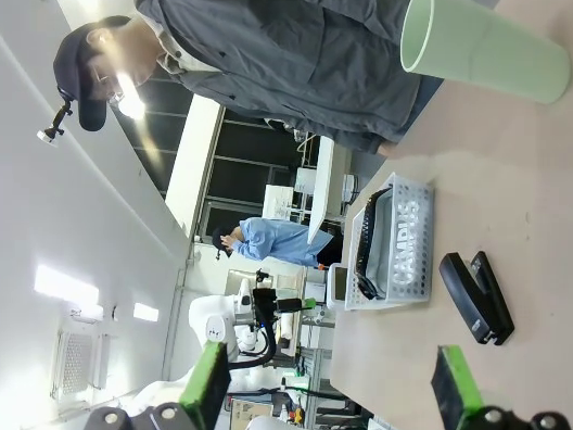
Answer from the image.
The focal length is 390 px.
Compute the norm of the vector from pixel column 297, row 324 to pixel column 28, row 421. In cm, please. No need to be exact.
Around 198 cm, point to point.
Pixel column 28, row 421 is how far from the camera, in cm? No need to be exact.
It's roughly 197 cm from the lens.
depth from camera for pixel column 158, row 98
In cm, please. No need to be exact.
521 cm.
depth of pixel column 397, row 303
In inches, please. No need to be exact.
Roughly 23 in from the viewpoint.
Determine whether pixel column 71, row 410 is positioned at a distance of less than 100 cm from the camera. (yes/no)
No
